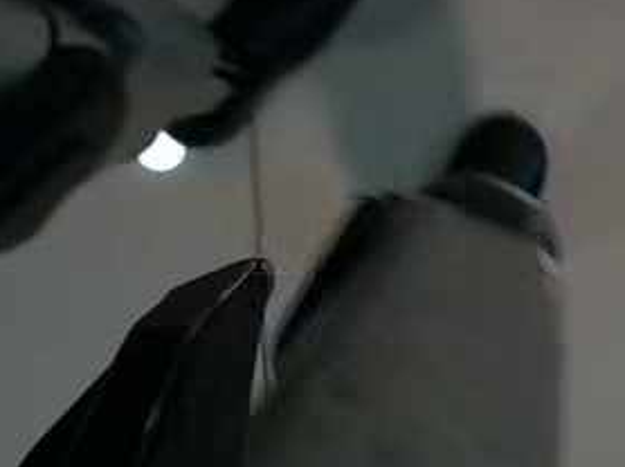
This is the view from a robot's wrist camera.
Estimate the true distance between the spot at pixel x=82, y=39 and the spot at pixel x=259, y=117.
A) 365 millimeters
B) 198 millimeters

A) 365 millimeters

closer to camera: the spot at pixel x=549, y=70 or the spot at pixel x=111, y=88?
A) the spot at pixel x=549, y=70
B) the spot at pixel x=111, y=88

B) the spot at pixel x=111, y=88

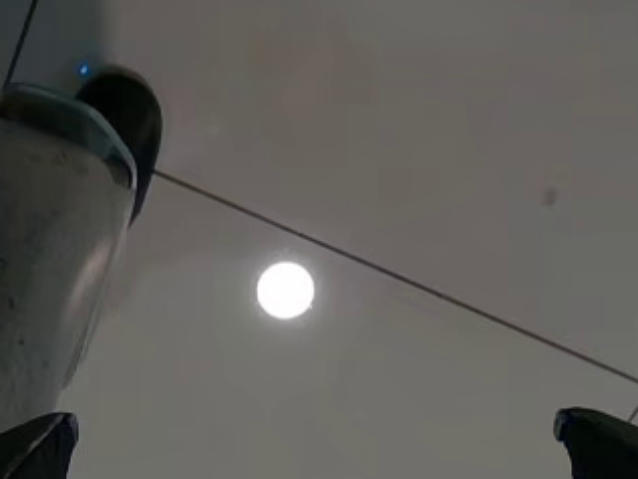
Estimate the true distance between the spot at pixel x=558, y=230 and the spot at pixel x=178, y=103.
A) 299 millimeters
B) 530 millimeters

A) 299 millimeters

closer to camera: the spot at pixel x=39, y=357 or the spot at pixel x=558, y=230?
A) the spot at pixel x=558, y=230
B) the spot at pixel x=39, y=357

B) the spot at pixel x=39, y=357

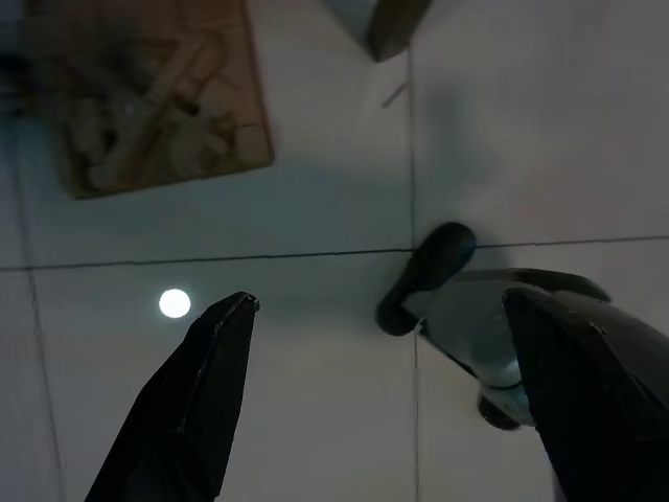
Estimate the true distance between the spot at pixel x=460, y=99 and the spot at pixel x=518, y=348.
A) 2237 millimeters
B) 4429 millimeters
C) 571 millimeters
D) 1130 millimeters

C) 571 millimeters

